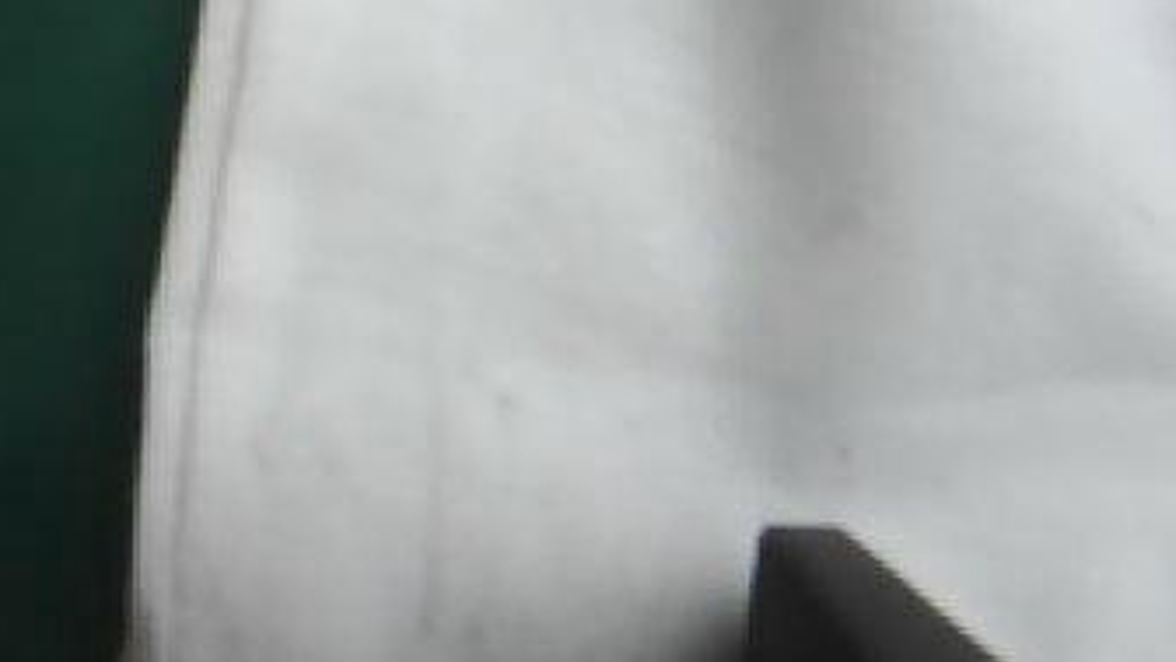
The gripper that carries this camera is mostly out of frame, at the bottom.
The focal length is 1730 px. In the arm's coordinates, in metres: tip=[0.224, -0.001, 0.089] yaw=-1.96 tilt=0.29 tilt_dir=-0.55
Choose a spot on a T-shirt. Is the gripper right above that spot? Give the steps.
T-shirt: pixel (722, 141)
Where the gripper would land: (375, 622)
Error right in the picture ≈ 0.028 m
Error up in the picture ≈ 0.034 m
Picture right, in the arm's axes = (cos(yaw), sin(yaw)) = (cos(-1.96), sin(-1.96)) = (-0.379, -0.925)
Picture up, in the arm's axes = (-sin(yaw), cos(yaw)) = (0.925, -0.379)
Move = error right × picture right + error up × picture up = 0.028 × (-0.379, -0.925) + 0.034 × (0.925, -0.379) = (0.021, -0.039) m
Goal = tip + move = (0.224, -0.001) + (0.021, -0.039) = (0.245, -0.040) m
Length of the move = √(0.021² + (-0.039)²) = 0.044 m
Lined up (within 0.02 m)? 0.044 ≥ 0.02, so no
